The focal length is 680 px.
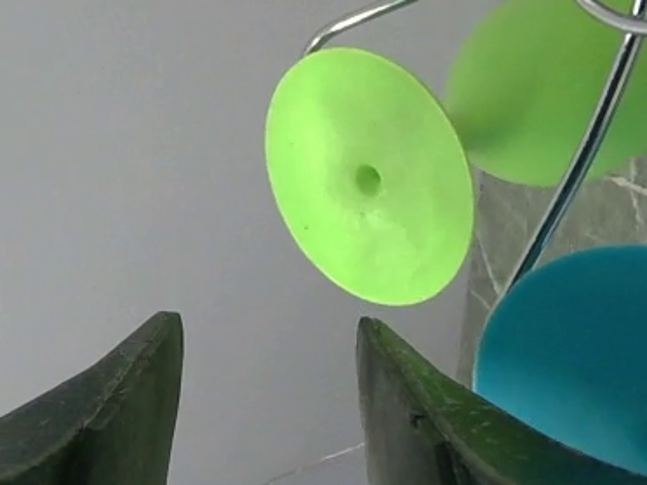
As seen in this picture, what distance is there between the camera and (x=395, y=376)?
4.27 inches

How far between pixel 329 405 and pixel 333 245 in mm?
497

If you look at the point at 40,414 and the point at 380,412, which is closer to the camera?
the point at 40,414

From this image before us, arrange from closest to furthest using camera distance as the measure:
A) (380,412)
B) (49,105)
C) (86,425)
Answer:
(86,425)
(380,412)
(49,105)

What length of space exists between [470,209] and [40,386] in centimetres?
45.2

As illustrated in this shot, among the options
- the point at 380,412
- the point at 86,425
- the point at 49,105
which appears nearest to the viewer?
the point at 86,425

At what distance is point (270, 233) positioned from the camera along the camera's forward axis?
57.0cm

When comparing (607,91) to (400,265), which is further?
(400,265)

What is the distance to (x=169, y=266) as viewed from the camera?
0.536m

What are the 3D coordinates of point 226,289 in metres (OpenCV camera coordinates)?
(-0.082, 0.040, 0.570)

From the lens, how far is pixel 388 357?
4.63 inches

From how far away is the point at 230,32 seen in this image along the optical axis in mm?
489

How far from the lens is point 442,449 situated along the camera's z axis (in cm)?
8.1

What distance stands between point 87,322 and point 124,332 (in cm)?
3.2

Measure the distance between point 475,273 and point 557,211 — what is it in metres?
0.555

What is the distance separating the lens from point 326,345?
0.648 meters

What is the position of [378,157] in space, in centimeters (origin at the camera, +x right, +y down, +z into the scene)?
(1.4, -2.3, 18.4)

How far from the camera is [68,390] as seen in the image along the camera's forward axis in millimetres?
98

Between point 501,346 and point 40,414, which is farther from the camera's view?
point 501,346

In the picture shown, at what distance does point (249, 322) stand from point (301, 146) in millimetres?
407

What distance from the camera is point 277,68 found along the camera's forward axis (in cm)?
51.8

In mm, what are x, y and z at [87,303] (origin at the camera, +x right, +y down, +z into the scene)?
(-182, 47, 513)
